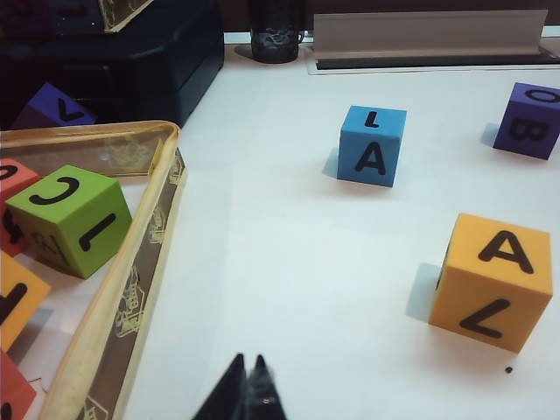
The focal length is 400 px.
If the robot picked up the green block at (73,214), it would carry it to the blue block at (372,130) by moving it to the right in the frame.
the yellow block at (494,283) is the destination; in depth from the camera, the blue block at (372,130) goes closer
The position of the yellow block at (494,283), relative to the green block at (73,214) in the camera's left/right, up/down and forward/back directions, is 0.24 m to the right, 0.03 m down and 0.04 m back.
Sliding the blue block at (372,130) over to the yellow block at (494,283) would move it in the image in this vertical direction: down.
